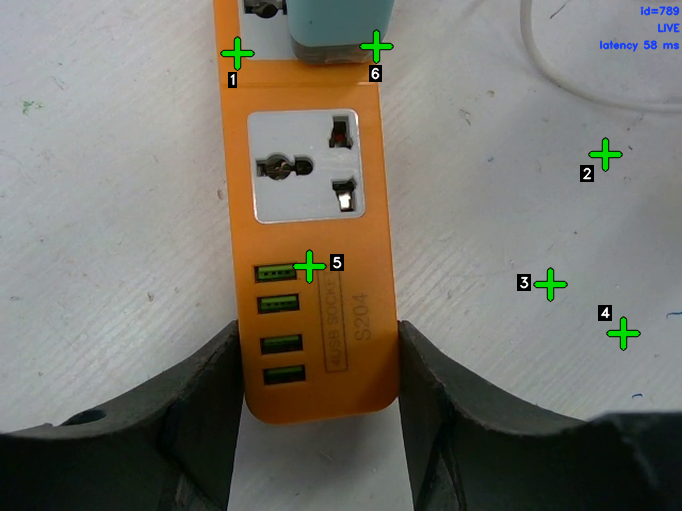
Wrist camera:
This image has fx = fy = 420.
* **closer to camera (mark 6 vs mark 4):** mark 6
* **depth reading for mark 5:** 12.7 centimeters
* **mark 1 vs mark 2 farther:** mark 2
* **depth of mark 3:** 17.3 centimeters
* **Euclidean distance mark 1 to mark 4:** 18.8 centimeters
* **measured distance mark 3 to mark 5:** 10.7 centimeters
